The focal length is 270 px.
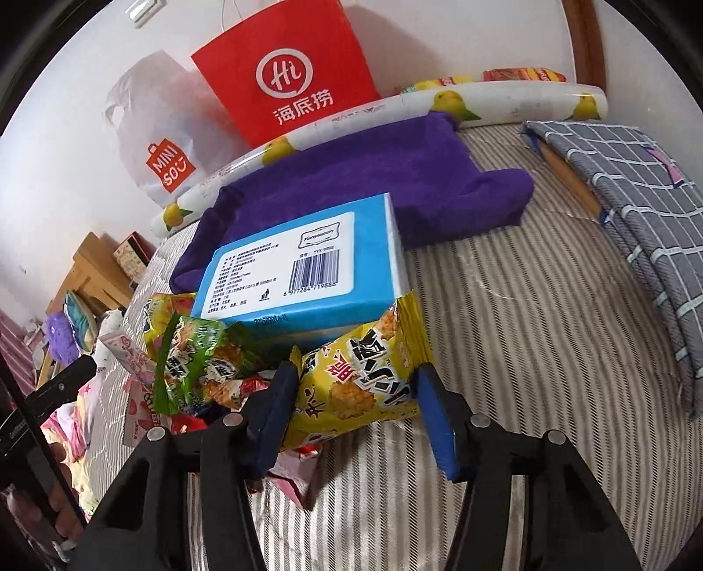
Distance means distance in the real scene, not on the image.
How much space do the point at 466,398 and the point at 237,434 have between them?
0.121 m

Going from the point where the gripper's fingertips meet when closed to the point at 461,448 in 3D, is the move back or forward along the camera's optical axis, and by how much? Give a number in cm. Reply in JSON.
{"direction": "back", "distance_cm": 6.3}

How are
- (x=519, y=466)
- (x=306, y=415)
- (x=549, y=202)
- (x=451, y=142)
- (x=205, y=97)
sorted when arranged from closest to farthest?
(x=519, y=466) < (x=306, y=415) < (x=549, y=202) < (x=451, y=142) < (x=205, y=97)

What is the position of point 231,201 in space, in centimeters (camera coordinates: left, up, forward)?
(19.0, 14.7, 36.0)

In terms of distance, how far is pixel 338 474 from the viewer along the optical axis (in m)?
0.135

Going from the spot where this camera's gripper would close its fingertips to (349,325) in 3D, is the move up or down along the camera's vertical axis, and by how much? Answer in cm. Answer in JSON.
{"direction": "up", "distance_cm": 2.3}

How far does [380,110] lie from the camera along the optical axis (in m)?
0.294

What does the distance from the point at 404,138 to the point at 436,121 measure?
51 mm

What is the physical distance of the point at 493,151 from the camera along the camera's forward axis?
0.264 metres

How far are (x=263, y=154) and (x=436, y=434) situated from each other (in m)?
0.400

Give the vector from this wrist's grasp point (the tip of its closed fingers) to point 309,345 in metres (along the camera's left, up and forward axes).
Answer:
(0.030, 0.008, 0.034)

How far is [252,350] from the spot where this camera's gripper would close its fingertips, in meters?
0.062

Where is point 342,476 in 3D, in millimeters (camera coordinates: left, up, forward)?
(8, -104, 134)

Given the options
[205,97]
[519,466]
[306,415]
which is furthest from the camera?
[205,97]

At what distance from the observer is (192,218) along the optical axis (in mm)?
420

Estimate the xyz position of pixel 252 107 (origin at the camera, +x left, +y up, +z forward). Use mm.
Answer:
(163, 297, 319)

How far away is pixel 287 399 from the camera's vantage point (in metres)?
0.097

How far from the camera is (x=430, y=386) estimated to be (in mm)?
97

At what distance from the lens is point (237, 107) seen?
1.031ft

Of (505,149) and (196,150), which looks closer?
(505,149)

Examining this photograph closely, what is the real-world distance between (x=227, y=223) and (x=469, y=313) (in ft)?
1.088

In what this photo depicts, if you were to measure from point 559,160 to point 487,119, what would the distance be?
148 millimetres

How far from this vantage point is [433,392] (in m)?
0.093

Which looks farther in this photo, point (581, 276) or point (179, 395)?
point (581, 276)

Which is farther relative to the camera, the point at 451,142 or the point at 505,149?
the point at 505,149

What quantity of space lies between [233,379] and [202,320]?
38 mm

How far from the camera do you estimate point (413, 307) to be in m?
0.120
